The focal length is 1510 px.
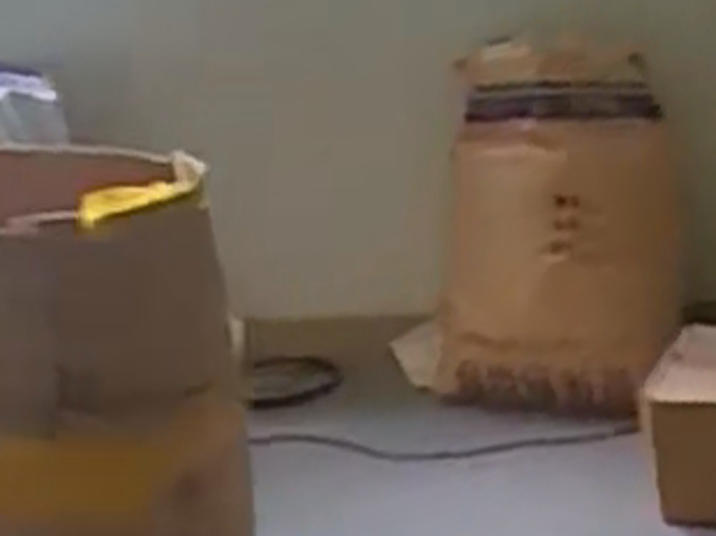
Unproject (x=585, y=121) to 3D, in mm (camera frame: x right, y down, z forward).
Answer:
(362, -234, 2387)

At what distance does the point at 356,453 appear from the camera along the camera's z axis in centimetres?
249.7

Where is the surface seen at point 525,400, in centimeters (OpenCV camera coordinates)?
(28.3, 22.5, 253.0)

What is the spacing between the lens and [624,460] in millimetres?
2369

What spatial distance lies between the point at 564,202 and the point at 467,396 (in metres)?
0.39

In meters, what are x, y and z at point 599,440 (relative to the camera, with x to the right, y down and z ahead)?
(0.396, 0.283, 2.443)

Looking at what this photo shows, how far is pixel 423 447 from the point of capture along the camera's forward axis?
2.50 m

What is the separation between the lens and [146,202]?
1.58 meters

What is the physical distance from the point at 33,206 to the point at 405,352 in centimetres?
118.9

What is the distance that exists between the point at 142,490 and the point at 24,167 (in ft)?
1.25

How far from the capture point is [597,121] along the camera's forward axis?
7.849 feet

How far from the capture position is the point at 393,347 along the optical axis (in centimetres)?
268.5

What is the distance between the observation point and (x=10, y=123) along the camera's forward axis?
2.29 metres

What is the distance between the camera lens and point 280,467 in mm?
2462

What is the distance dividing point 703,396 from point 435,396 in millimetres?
681

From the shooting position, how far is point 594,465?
7.794 ft
